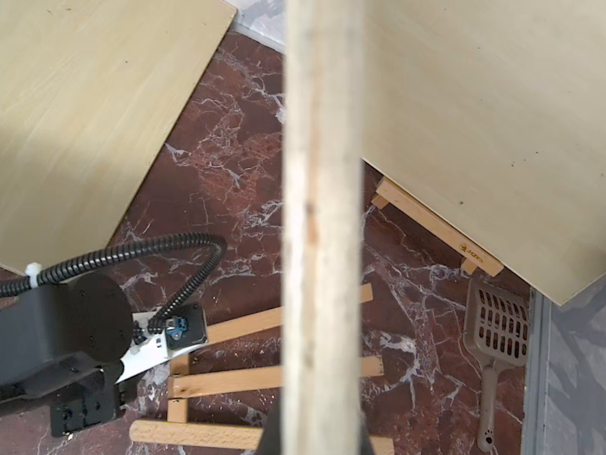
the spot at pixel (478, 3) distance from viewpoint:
15.7 inches
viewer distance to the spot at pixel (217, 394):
18.5 inches
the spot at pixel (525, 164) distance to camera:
18.4 inches
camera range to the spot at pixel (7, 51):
18.9 inches
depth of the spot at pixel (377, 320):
21.1 inches
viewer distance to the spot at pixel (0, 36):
19.0 inches
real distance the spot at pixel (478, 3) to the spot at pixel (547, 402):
20.9 inches
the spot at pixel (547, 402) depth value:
23.9 inches
